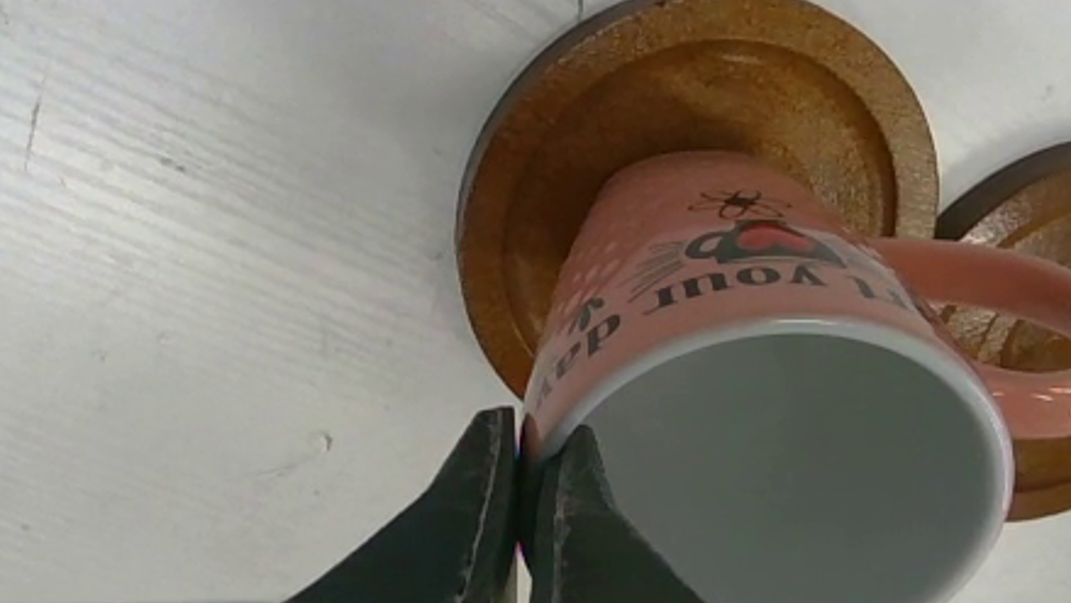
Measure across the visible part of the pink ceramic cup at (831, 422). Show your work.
True span: about 7.0 cm
Endpoints: (547, 323), (1010, 485)
Span in pixels = sqrt((1010 - 547)^2 + (485 - 323)^2) = 491 px
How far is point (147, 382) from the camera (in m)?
0.213
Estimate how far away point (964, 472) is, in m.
0.133
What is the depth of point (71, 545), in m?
0.230
